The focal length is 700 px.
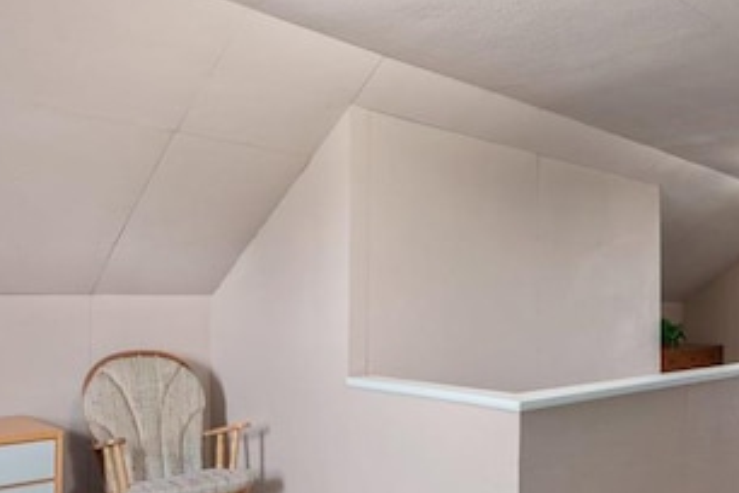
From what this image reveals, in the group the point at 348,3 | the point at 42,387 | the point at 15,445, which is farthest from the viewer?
the point at 42,387

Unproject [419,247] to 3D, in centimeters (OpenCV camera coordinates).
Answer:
(29, 1, 387)

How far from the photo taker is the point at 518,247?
14.5 feet

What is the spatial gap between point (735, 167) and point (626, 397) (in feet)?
10.7

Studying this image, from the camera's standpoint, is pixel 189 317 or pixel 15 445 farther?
pixel 189 317

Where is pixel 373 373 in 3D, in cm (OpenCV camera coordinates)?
(4, 65, 360)

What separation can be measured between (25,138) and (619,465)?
2930 millimetres

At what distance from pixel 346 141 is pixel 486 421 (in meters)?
1.68

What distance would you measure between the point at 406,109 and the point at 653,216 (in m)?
2.63

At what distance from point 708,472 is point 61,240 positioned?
359 cm

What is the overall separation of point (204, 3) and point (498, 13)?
1.14 meters

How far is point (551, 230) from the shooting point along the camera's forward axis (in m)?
4.65

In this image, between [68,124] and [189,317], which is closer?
[68,124]

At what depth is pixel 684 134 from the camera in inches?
175

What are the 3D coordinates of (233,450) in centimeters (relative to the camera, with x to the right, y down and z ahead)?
(-72, 115, 404)

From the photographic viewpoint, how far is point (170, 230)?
4.12m

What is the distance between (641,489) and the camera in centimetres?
304

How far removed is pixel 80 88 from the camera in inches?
127

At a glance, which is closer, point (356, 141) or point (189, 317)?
point (356, 141)

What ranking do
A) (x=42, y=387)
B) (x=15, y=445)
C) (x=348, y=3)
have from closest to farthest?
(x=348, y=3)
(x=15, y=445)
(x=42, y=387)

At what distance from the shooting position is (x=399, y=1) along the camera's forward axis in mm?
2840

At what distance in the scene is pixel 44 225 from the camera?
3835 millimetres

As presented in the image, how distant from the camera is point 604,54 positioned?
322 centimetres
